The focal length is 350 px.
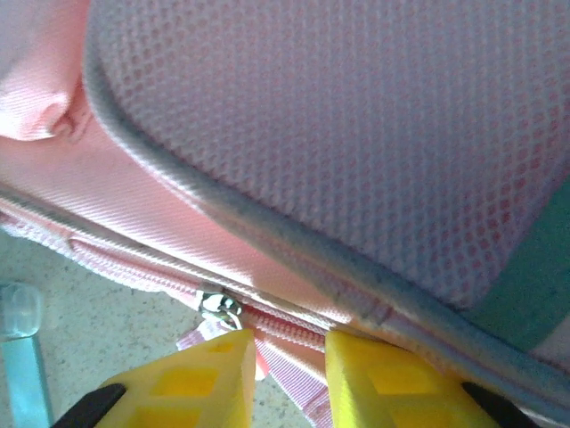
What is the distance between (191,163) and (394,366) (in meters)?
0.057

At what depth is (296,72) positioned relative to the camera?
6.6cm

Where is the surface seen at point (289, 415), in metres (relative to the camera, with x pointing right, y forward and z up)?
(0.002, 0.184, -0.105)

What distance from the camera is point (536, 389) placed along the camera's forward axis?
5.9 centimetres

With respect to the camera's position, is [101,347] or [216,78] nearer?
[216,78]

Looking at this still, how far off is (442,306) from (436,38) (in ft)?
0.154

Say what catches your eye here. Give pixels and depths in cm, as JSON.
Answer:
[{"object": "zip slider", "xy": [219, 306], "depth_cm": 10.0}]

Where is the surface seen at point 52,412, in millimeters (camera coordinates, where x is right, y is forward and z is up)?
(-190, 281, -158)

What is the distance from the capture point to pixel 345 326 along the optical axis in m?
0.080

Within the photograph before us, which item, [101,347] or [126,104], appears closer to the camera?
[126,104]

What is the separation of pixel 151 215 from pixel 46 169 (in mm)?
38

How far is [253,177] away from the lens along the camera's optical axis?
0.067 metres

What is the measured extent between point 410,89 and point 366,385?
5.4 cm

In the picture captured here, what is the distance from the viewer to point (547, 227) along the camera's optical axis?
61 mm

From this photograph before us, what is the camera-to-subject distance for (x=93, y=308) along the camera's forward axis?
25.3cm

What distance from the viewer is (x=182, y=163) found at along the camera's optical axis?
6.7 centimetres

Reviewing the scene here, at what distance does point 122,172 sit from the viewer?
0.087 m
